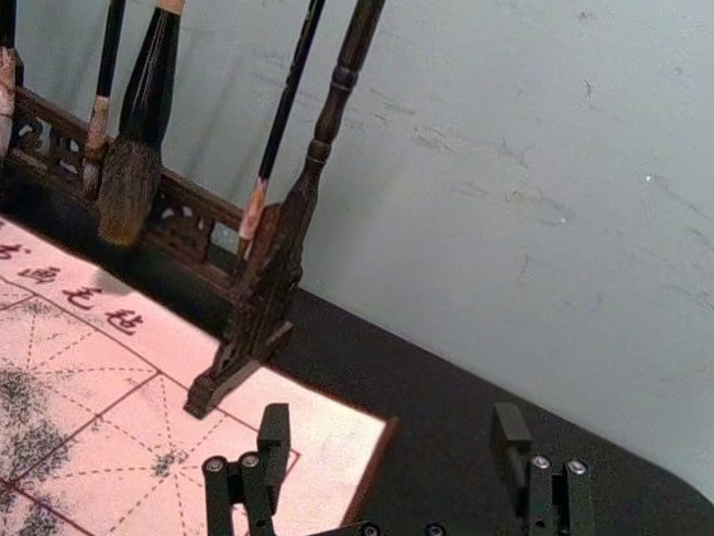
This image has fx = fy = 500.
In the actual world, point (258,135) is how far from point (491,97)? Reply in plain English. 19.2cm or so.
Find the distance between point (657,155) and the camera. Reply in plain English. Roughly 33.9cm from the viewpoint.
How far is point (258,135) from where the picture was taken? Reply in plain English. The depth is 42.3cm.
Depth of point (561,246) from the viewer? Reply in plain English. 37.7cm, roughly.
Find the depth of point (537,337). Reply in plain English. It's about 40.5cm away.
